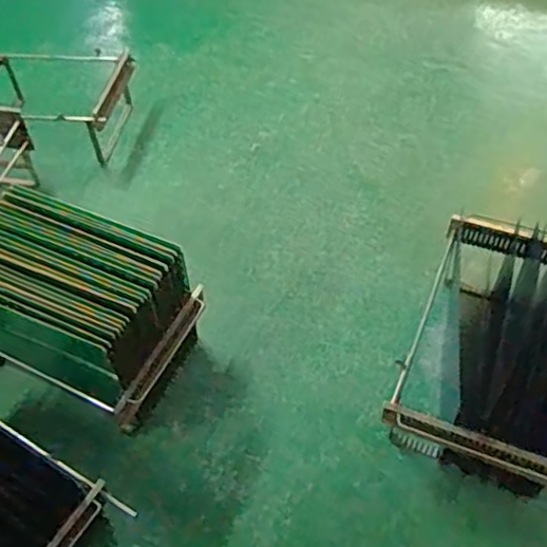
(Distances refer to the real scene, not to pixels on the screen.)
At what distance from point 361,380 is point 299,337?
241 mm

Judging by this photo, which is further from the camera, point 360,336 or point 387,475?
point 360,336

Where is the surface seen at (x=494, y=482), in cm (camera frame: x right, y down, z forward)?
(57.2, 54.2, 167.8)

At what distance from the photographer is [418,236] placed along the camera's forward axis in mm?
2314

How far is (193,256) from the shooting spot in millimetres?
2204

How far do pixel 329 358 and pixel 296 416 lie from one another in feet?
0.755

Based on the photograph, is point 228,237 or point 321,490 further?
point 228,237

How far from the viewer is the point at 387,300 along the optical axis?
6.919 feet

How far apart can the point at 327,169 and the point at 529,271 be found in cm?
96.5

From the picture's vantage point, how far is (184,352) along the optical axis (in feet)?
6.378

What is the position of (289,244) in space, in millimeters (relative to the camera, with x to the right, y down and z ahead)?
(55, -101, 2250)

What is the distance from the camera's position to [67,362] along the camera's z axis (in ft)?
6.370

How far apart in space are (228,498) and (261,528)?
116 mm

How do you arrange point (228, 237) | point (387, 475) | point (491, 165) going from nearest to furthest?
point (387, 475) → point (228, 237) → point (491, 165)

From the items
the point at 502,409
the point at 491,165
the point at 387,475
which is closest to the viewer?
the point at 502,409

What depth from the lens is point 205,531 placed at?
1587mm

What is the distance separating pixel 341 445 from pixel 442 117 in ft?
5.318

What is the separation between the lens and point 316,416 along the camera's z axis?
5.995 feet

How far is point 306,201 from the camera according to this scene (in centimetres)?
240.7

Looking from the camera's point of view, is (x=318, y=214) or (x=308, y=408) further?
(x=318, y=214)

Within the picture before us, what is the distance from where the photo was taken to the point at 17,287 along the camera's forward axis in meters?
1.660

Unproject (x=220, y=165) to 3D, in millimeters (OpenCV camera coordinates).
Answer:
(-214, -430, 2560)

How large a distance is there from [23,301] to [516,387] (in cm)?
123.6
